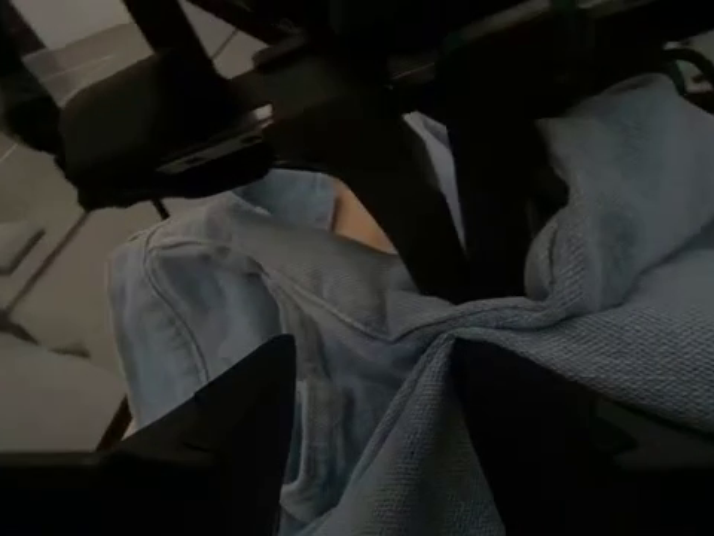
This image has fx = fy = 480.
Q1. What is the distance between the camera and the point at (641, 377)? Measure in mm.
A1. 89 mm

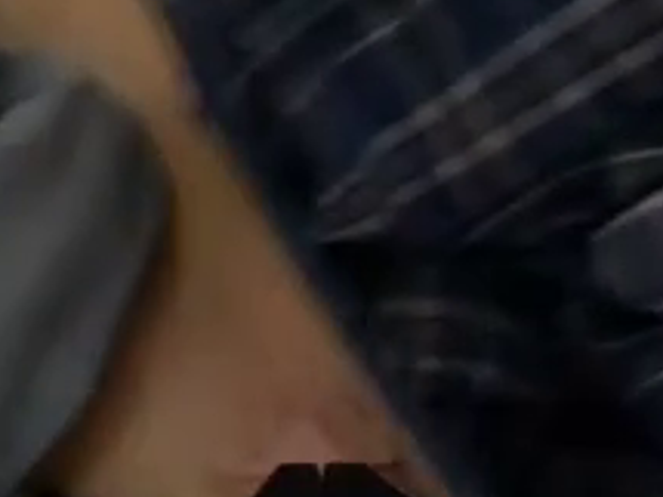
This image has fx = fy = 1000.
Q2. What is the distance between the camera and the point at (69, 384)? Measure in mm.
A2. 415 mm

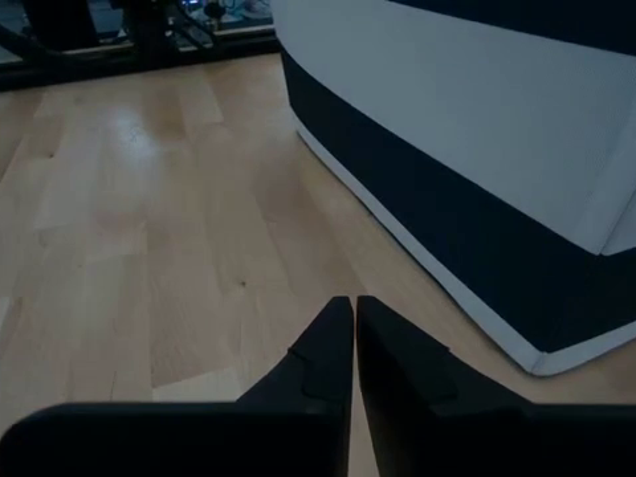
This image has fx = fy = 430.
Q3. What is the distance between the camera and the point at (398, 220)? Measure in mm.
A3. 278 mm

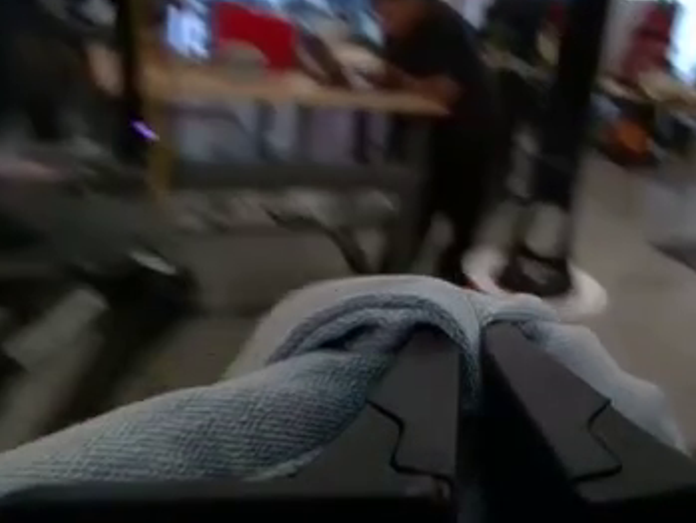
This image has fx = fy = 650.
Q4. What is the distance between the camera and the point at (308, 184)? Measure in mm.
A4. 2616 mm

